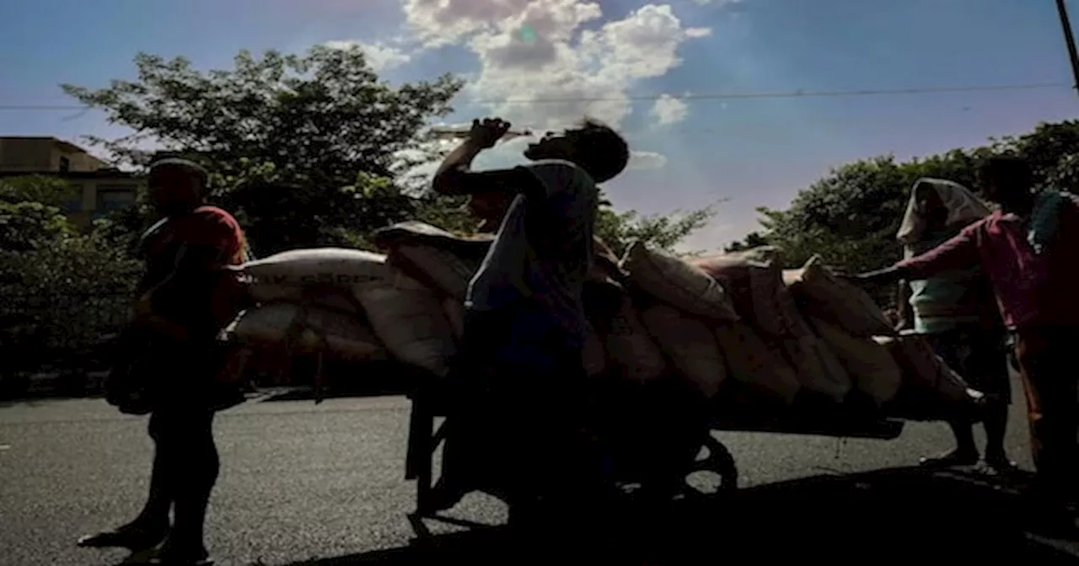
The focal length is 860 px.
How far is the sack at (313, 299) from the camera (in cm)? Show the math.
Edges: (248, 289), (358, 303)
True size ≈ 36.9 cm
Apparent size = √((358 - 248)² + (303 - 289)²) = 111 px
Depth = focal length × true size / apparent size = 860 × 36.9 / 111 = 285.9 cm
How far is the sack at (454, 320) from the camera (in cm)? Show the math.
Edges: (445, 298), (462, 335)
True size ≈ 14.0 cm
Apparent size = √((462 - 445)² + (335 - 298)²) = 41 px
Depth = focal length × true size / apparent size = 860 × 14.0 / 41 = 293.7 cm
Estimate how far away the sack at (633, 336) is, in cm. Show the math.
Edges: (622, 304), (662, 374)
True size ≈ 31.0 cm
Apparent size = √((662 - 622)² + (374 - 304)²) = 81 px
Depth = focal length × true size / apparent size = 860 × 31.0 / 81 = 329.1 cm
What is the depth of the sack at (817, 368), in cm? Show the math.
Edges: (795, 339), (841, 402)
True size ≈ 33.5 cm
Apparent size = √((841 - 795)² + (402 - 339)²) = 78 px
Depth = focal length × true size / apparent size = 860 × 33.5 / 78 = 369.4 cm
